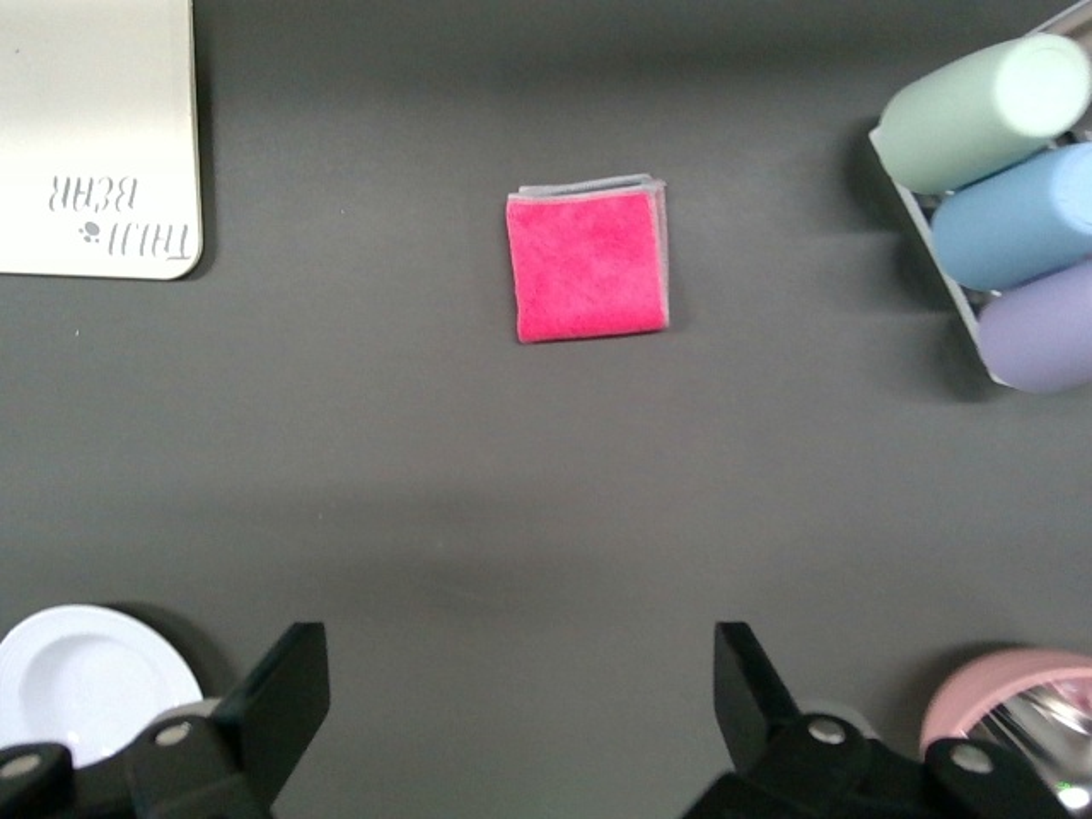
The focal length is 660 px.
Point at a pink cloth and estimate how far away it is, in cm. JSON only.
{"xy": [589, 263], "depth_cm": 52.0}
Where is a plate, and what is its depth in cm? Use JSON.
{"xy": [77, 674], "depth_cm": 63.9}
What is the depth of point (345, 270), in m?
0.558
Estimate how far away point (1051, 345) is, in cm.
40.0
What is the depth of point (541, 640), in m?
0.594
